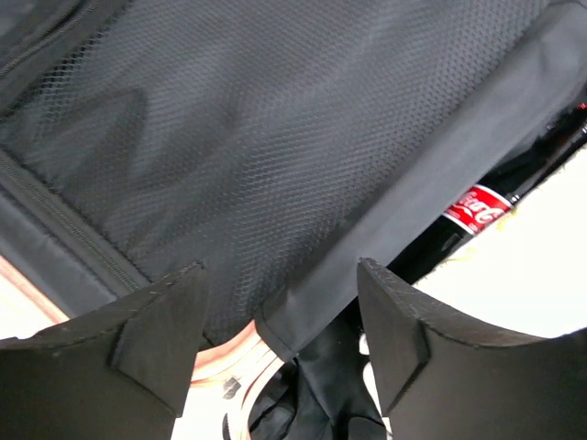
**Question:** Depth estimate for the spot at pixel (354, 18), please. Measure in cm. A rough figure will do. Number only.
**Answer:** 21

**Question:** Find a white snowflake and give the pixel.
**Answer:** no white snowflake in view

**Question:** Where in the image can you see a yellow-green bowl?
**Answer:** not found

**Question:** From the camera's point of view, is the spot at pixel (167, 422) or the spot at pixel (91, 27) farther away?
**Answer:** spot at pixel (91, 27)

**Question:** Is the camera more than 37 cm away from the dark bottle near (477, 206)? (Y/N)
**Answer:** N

